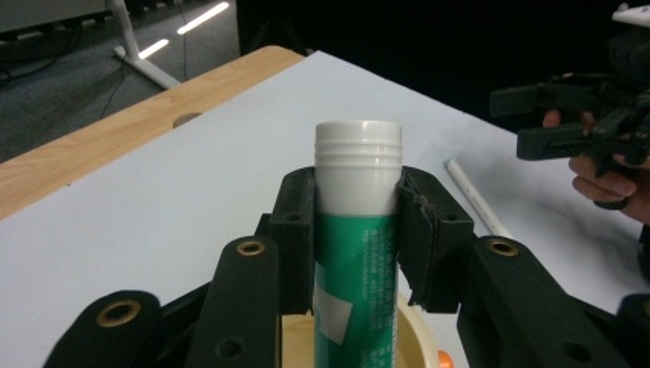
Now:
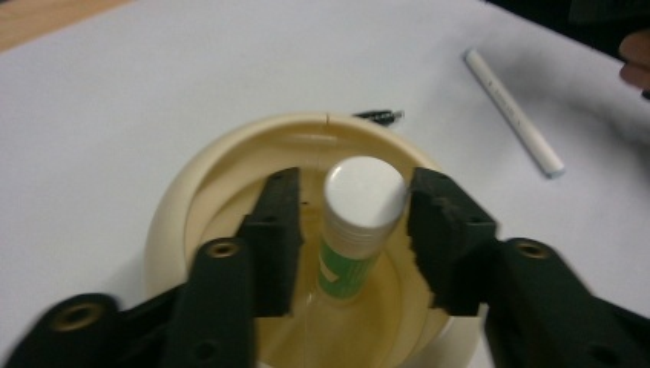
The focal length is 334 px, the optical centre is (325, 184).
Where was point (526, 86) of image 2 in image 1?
[500, 189]
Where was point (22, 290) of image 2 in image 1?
out of view
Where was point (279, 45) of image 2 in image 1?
[291, 161]
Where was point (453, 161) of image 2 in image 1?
hidden
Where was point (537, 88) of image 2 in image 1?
[510, 189]
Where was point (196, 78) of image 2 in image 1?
[224, 195]
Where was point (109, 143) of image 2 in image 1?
[155, 257]
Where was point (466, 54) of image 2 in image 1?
[447, 163]
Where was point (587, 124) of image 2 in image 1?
[555, 223]
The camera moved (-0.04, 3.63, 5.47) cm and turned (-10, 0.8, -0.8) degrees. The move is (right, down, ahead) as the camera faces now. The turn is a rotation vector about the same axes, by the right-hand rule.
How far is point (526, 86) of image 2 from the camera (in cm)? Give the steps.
In image 1: (500, 189)
Lens distortion: small
With the camera's turn undone = (500, 189) rotated by (10, -0.8, 0.8) degrees = (496, 133)
Shift in y = 133 - 86 = 47 px
Pixels from centre = 133 - 184 = -51 px
Depth = (focal length × move down - pixels from centre × move ahead) / shift = (334 × 3.63 - (-51) × 5.47) / 47 = (1212.42 - (-278.97)) / 47 = 1491.39 / 47 = 31.7 cm
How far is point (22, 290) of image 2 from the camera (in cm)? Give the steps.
In image 1: out of view, so can't triangulate
Depth by eye ≈ 16.1 cm
